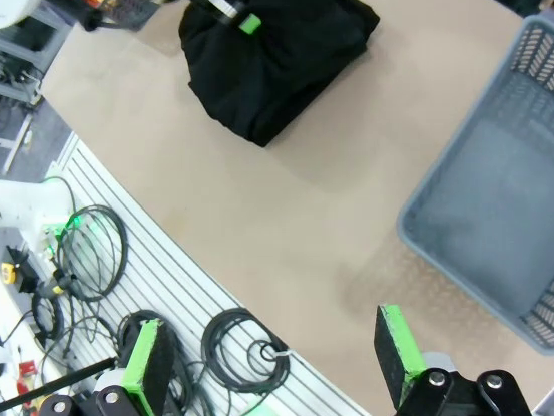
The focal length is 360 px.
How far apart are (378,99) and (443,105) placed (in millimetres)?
89

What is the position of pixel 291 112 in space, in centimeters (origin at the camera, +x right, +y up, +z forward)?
(1.9, 13.0, 48.9)

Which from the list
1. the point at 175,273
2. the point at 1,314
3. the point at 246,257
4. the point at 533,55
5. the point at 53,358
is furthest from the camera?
the point at 1,314

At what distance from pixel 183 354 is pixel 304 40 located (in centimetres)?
63.8

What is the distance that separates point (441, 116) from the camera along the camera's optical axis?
0.438 m

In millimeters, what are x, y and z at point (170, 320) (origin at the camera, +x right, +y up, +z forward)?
(-229, -237, 733)

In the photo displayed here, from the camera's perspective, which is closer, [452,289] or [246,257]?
[452,289]

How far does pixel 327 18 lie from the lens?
432 mm

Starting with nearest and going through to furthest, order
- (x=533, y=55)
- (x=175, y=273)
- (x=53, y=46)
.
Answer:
(x=533, y=55), (x=175, y=273), (x=53, y=46)

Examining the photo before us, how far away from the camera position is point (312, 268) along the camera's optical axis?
1.590 ft

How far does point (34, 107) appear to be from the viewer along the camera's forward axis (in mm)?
2161

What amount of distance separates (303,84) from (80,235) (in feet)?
2.274

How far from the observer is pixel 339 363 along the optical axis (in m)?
0.460

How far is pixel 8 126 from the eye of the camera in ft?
7.439

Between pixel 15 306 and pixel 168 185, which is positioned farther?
pixel 15 306

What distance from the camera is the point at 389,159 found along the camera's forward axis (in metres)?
0.459

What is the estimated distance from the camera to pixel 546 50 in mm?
319

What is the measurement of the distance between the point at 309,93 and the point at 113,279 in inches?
24.08

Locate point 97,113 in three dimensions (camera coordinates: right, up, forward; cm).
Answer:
(-36.3, 19.4, 66.3)

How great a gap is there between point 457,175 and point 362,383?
0.303 meters

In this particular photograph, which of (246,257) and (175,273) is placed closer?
(246,257)

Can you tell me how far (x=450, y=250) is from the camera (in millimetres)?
419

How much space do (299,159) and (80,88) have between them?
0.538m
